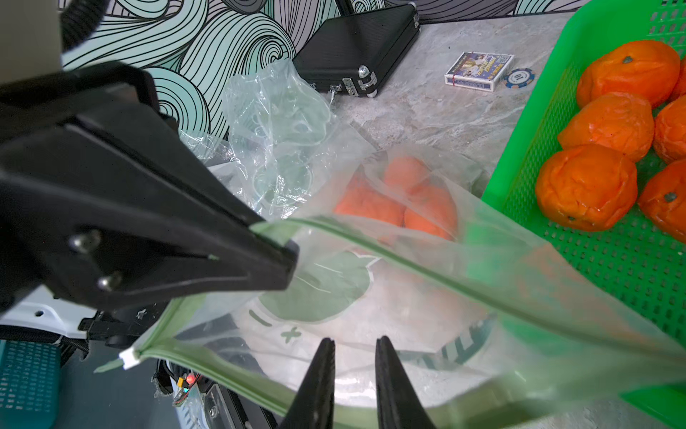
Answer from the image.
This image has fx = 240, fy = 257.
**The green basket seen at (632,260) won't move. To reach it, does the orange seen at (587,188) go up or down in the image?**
Down.

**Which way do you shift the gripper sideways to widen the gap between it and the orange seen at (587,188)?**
Left.

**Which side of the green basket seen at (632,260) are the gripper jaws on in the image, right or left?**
Left.

